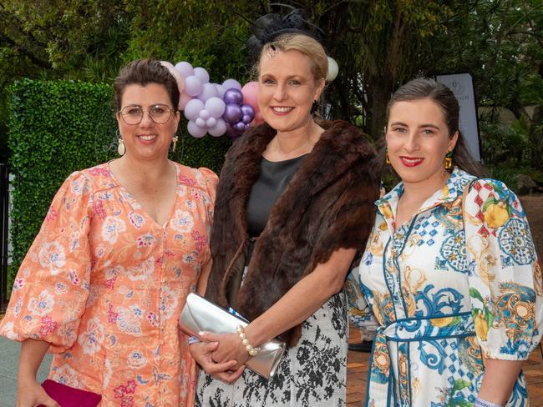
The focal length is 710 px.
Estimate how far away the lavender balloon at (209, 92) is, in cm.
752.7
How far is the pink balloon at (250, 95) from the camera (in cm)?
758.6
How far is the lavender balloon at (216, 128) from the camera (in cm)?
762.5
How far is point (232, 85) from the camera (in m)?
7.727
